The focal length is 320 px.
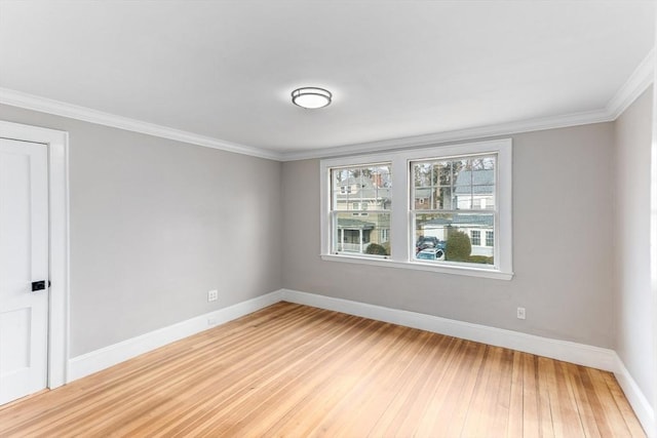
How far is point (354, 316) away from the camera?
4.58 metres

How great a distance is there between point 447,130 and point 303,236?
267 centimetres

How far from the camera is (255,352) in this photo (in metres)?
3.45

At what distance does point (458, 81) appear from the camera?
2291 millimetres

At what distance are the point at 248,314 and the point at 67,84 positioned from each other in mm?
3418

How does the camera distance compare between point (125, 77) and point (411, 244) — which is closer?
point (125, 77)

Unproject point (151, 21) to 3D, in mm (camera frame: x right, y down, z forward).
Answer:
(-867, -970, 1545)

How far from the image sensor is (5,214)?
8.27 feet

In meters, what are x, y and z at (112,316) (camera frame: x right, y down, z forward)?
(-2.18, 0.98, 3.18)

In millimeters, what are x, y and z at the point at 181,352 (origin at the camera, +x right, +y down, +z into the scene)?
(-1610, 1458, 3447)

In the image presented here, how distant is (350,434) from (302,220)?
133 inches

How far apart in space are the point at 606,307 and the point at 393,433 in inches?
97.2

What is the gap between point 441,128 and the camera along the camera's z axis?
361cm

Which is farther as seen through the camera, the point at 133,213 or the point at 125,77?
the point at 133,213

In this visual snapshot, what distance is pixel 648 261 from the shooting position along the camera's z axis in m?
2.18

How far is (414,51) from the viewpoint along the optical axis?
1848mm

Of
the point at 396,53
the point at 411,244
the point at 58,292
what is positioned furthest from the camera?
the point at 411,244

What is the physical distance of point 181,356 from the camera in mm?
3350

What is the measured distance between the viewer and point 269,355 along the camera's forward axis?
3.38m

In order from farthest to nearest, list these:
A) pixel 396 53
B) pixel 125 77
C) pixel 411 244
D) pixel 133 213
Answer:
pixel 411 244, pixel 133 213, pixel 125 77, pixel 396 53

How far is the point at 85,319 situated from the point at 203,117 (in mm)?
2242

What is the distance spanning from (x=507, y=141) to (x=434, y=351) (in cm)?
245

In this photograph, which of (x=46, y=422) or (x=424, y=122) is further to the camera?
(x=424, y=122)
